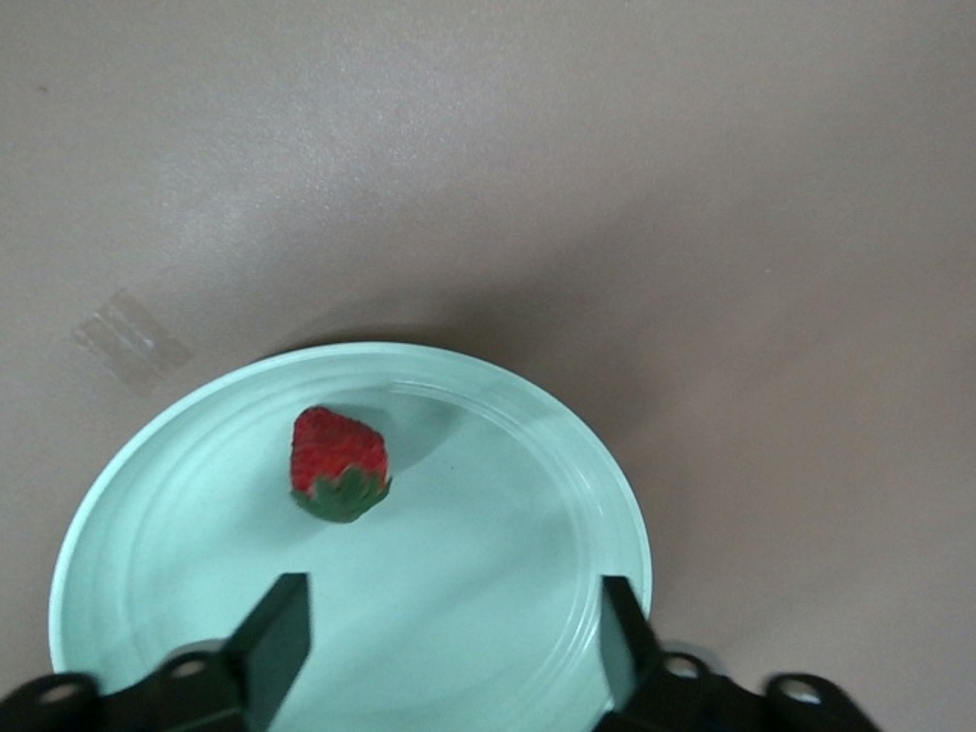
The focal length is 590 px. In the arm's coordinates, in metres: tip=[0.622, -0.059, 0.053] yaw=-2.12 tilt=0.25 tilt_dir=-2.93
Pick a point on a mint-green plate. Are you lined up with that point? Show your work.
Mint-green plate: at (455, 598)
Where the gripper would land: (438, 504)
Gap right in the image ≈ 0.003 m
Gap up in the image ≈ -0.040 m
Image right, in the arm's axes = (cos(yaw), sin(yaw)) = (cos(-2.12), sin(-2.12)) = (-0.522, -0.853)
Image up, in the arm's axes = (-sin(yaw), cos(yaw)) = (0.853, -0.522)
Move = gap right × image right + gap up × image up = 0.003 × (-0.522, -0.853) + (-0.040) × (0.853, -0.522) = (-0.036, 0.018) m
New position = tip + move = (0.622, -0.059) + (-0.036, 0.018) = (0.586, -0.041) m
Distance to move = √((-0.036)² + 0.018²) = 0.040 m
Lined up (within 0.02 m)? 0.040 ≥ 0.02, so no
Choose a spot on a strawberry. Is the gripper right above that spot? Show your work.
Strawberry: at (340, 464)
Where the gripper would land: (438, 504)
Gap right in the image ≈ -0.031 m
Gap up in the image ≈ 0.030 m
Image right, in the arm's axes = (cos(yaw), sin(yaw)) = (cos(-2.12), sin(-2.12)) = (-0.522, -0.853)
Image up, in the arm's axes = (-sin(yaw), cos(yaw)) = (0.853, -0.522)
Move = gap right × image right + gap up × image up = -0.031 × (-0.522, -0.853) + 0.030 × (0.853, -0.522) = (0.042, 0.011) m
New position = tip + move = (0.622, -0.059) + (0.042, 0.011) = (0.664, -0.048) m
Distance to move = √(0.042² + 0.011²) = 0.043 m
Lined up (within 0.02 m)? 0.043 ≥ 0.02, so no
